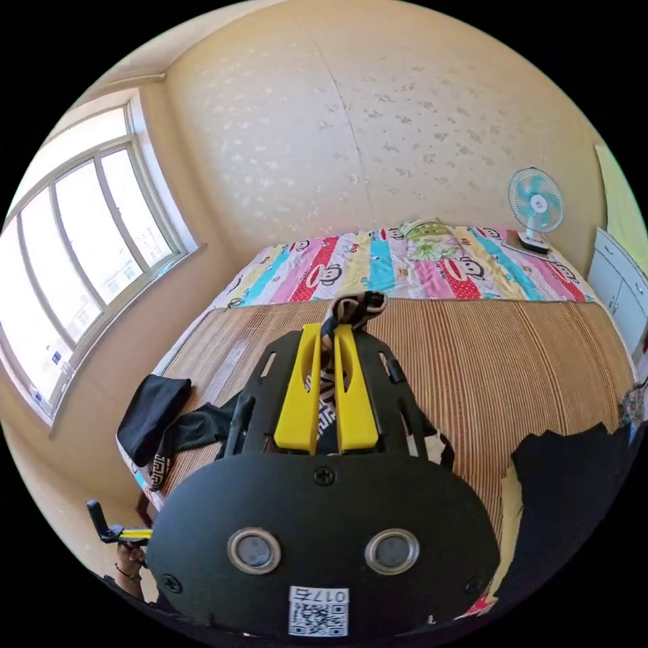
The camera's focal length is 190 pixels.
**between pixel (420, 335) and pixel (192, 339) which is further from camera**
I'd go with pixel (192, 339).

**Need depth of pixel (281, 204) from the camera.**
Around 130.5 centimetres.

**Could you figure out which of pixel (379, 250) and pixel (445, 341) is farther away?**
Looks like pixel (379, 250).

